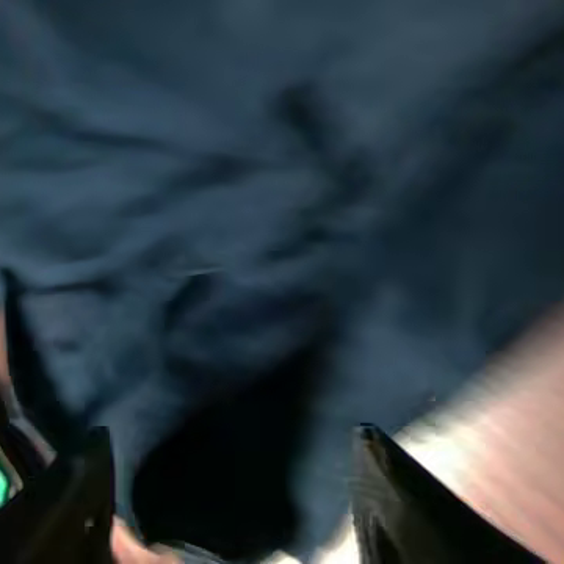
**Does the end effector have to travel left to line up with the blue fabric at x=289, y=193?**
no

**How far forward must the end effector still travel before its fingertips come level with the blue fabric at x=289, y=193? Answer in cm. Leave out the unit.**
8.8

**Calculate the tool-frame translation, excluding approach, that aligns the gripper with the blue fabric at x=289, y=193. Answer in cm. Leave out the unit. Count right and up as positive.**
[1.8, 2.9]

